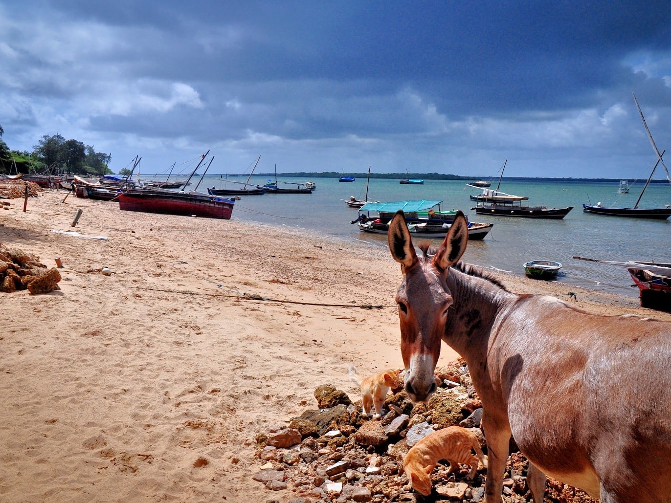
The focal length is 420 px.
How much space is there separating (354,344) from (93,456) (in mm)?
5051

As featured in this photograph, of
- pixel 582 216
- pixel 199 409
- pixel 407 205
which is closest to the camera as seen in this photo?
pixel 199 409

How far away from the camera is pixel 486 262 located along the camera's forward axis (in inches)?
906

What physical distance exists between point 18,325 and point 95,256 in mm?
5776

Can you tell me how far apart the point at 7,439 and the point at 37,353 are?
7.01 ft

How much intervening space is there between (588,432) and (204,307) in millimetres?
8623

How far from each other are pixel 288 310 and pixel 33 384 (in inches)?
220

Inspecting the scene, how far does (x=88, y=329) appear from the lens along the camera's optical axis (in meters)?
7.33

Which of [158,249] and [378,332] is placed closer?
[378,332]

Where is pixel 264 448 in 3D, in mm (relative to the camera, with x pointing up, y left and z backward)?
(-2305, 832, -4860)

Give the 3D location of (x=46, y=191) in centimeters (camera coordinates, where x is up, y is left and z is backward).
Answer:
(567, 2756, -3943)

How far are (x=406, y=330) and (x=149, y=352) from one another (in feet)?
18.9

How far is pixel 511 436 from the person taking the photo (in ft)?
13.1

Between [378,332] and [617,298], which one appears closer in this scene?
[378,332]

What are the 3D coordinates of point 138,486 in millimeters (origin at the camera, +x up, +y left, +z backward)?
(-2311, 1943, -4081)

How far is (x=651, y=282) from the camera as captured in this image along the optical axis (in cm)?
1444

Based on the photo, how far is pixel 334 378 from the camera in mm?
6711

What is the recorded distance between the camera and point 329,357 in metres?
7.71

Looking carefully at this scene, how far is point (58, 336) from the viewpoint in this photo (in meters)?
6.88

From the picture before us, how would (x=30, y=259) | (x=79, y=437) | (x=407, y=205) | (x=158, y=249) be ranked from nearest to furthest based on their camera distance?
1. (x=79, y=437)
2. (x=30, y=259)
3. (x=158, y=249)
4. (x=407, y=205)

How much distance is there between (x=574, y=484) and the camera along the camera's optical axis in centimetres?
219

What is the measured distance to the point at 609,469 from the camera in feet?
6.09

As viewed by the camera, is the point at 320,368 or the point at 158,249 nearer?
the point at 320,368
